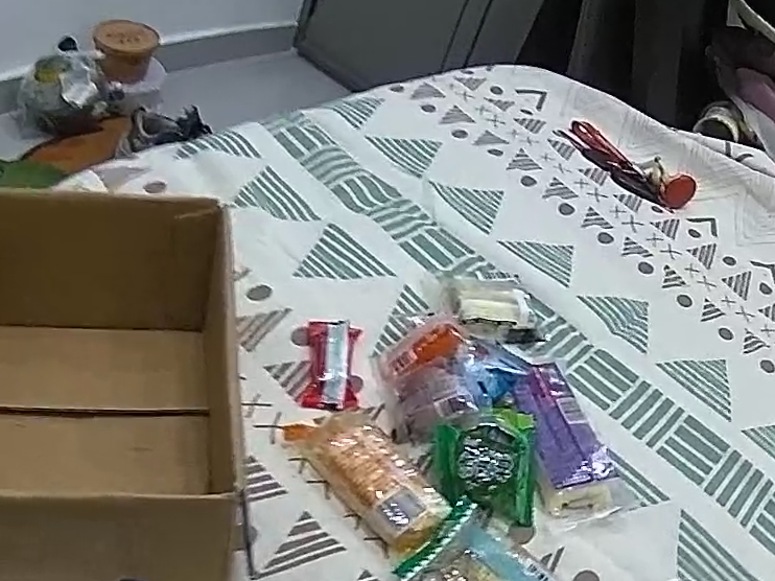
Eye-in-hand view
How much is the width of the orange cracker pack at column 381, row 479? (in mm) roughly 39 mm
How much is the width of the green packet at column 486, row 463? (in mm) roughly 58 mm
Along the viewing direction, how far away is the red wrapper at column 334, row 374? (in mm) Maybe 440 mm.
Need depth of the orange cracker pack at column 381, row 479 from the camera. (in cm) 38.9 cm.
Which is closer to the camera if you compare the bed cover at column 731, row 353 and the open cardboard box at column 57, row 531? The open cardboard box, I think.
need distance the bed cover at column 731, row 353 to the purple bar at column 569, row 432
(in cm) I'd say 23.0 cm.
